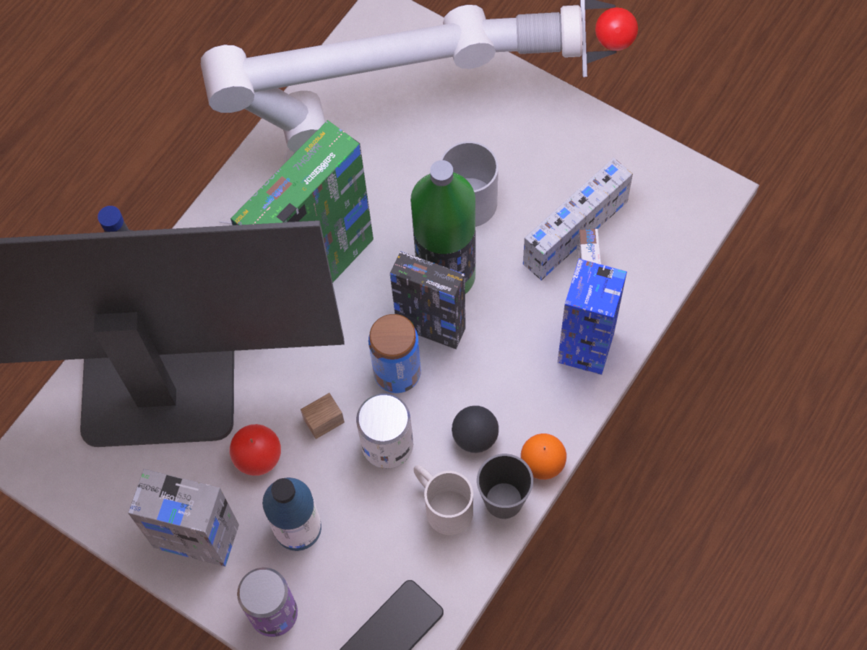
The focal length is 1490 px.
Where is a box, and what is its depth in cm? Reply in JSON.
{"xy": [590, 315], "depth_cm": 198.9}
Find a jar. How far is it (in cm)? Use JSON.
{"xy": [394, 353], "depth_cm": 203.1}
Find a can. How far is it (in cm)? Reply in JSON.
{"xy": [385, 430], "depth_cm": 201.6}
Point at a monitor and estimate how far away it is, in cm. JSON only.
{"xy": [164, 313], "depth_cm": 192.3}
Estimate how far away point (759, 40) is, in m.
3.14
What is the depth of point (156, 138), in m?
3.08
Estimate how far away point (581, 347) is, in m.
2.09
